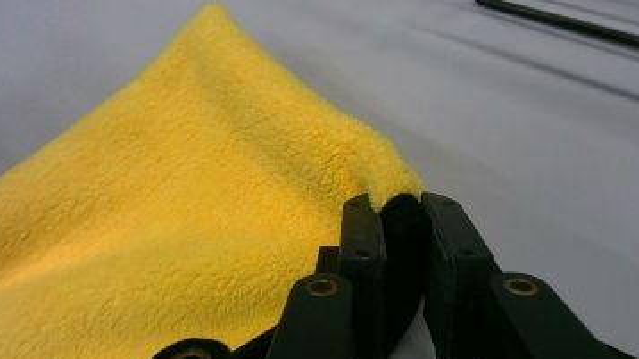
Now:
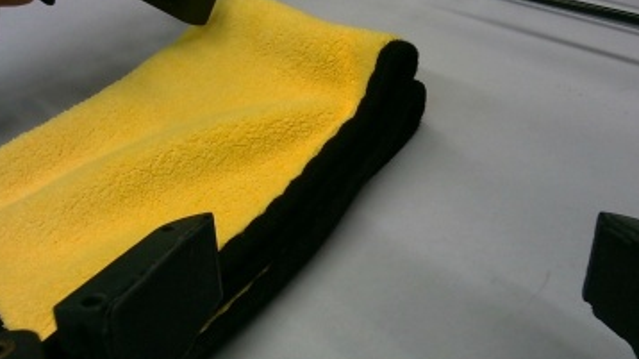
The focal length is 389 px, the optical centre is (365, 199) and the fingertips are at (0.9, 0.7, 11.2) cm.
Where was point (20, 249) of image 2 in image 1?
out of view
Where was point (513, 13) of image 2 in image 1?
[505, 35]
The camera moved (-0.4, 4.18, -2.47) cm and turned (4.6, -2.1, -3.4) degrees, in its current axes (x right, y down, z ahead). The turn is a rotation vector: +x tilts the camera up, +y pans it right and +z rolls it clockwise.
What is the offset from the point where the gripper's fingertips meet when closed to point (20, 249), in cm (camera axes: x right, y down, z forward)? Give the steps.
In image 1: out of view, so can't triangulate
Depth by eye ≈ 15.3 cm
Right of the camera = (x − centre x) × depth ÷ focal length = (20 − 365) × 15.3 ÷ 389 = -13.6 cm
Down from the camera = (y − centre y) × depth ÷ focal length = (249 − 199) × 15.3 ÷ 389 = 2.0 cm
From the fingertips = (right, down, depth) − fingertips = (-13.6, 2.0, 15.3) − (0.9, 0.7, 11.2) = (-14.5, 1.3, 4.1) cm
Would the fingertips close on that exact spot? no
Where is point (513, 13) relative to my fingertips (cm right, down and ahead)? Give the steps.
In image 1: (505, 35)
Lens distortion: small
Corrected for the turn = (505, 35) rotated by (-4.6, 2.1, 3.4) degrees = (525, 77)
Shift in y = 77 − 13 = 64 px
Pixels from centre = 77 − 199 = -122 px
Depth = (focal length × move down − pixels from centre × move ahead) ÷ shift = (389 × 4.18 − (-122) × (-2.47)) ÷ 64 = (1626.02 − 301.34) ÷ 64 = 1324.68 ÷ 64 = 20.7 cm
Right of the camera = (x − centre x) × depth ÷ focal length = (513 − 365) × 20.7 ÷ 389 = 7.9 cm
Down from the camera = (y − centre y) × depth ÷ focal length = (13 − 199) × 20.7 ÷ 389 = -9.9 cm
From the fingertips = (right, down, depth) − fingertips = (7.9, -9.9, 20.7) − (0.9, 0.7, 11.2) = (7.0, -10.6, 9.5) cm
Would the fingertips close on that exact spot? no
